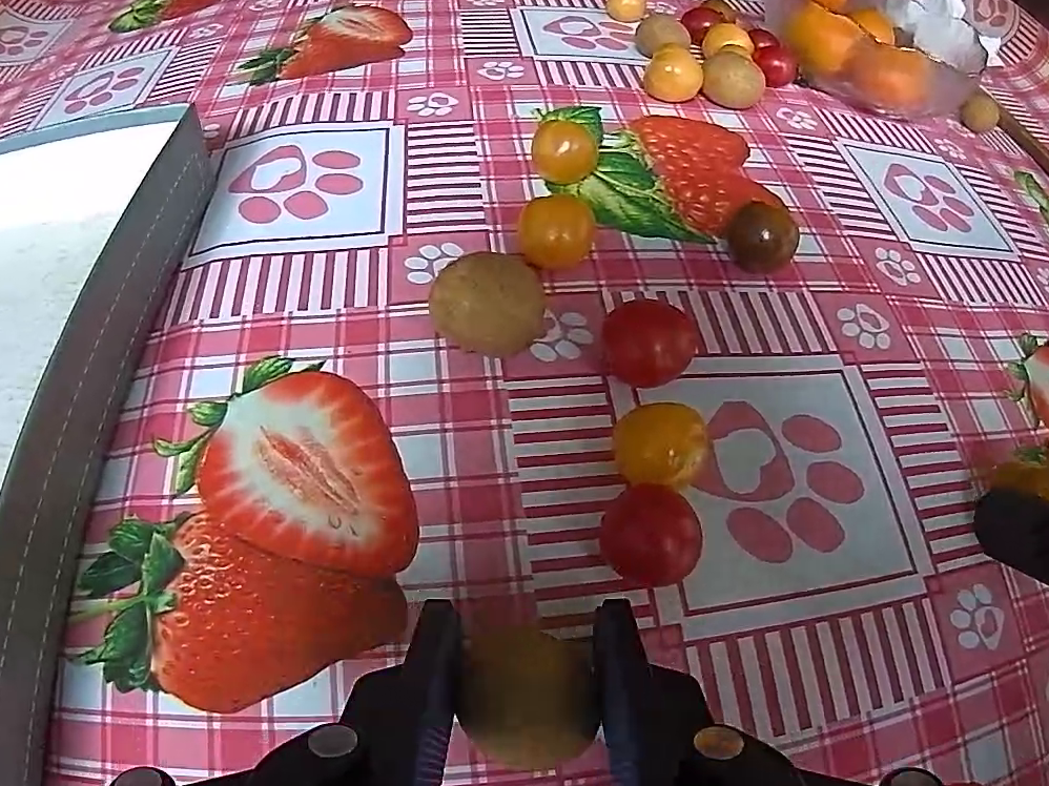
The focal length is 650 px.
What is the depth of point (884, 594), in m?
0.138
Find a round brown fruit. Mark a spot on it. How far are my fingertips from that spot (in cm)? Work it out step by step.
Where the fingertips would meet: pixel (527, 622), depth ≈ 13.1 cm
Round brown fruit: pixel (482, 301), depth ≈ 14.8 cm
Forward = object depth − fingertip depth = 14.8 − 13.1 = 1.7 cm
Right of the fingertips ≈ -1.0 cm
Down from the fingertips ≈ -7.0 cm
Straight-line distance = √(forward² + right² + down²) = √(1.7² + (-1.0)² + (-7.0)²) = 7.3 cm
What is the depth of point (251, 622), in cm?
12.6
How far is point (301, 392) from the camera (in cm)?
15.5
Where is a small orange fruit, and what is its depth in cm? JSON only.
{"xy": [722, 35], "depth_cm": 24.5}
